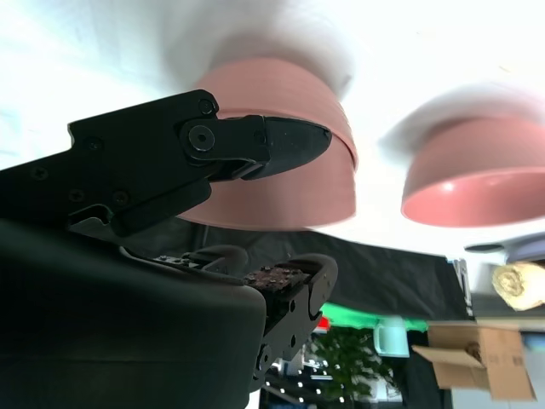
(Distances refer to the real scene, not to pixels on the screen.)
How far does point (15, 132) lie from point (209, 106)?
1.020 ft

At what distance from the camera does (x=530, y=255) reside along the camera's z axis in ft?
1.51

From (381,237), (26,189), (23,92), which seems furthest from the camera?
(381,237)

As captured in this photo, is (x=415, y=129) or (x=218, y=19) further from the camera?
(x=415, y=129)

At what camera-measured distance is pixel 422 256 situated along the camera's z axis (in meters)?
0.86

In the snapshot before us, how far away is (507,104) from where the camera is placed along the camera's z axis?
0.756 feet

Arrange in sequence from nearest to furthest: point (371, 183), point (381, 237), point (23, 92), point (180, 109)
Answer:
point (180, 109), point (23, 92), point (371, 183), point (381, 237)

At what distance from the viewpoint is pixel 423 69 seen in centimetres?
20.6

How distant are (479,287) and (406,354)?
0.72 metres

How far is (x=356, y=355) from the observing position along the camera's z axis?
3.90 m

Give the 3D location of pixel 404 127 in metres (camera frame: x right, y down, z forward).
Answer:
(0.102, -0.063, 0.265)

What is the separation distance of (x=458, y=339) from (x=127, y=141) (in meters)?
2.00

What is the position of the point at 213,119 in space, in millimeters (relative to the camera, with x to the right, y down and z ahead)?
(-17, -24, 93)

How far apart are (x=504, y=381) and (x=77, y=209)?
2045 mm

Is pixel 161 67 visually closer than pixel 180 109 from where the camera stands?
No

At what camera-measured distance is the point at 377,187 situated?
37.5cm

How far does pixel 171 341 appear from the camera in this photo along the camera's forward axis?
2.53 inches

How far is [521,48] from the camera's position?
0.610 feet

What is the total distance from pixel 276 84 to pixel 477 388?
207.0 cm

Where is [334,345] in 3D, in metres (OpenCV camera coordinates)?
(0.706, 1.651, 3.988)

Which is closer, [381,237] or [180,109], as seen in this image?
[180,109]

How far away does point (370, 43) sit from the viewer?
0.19m

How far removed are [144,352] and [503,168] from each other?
8.18 inches
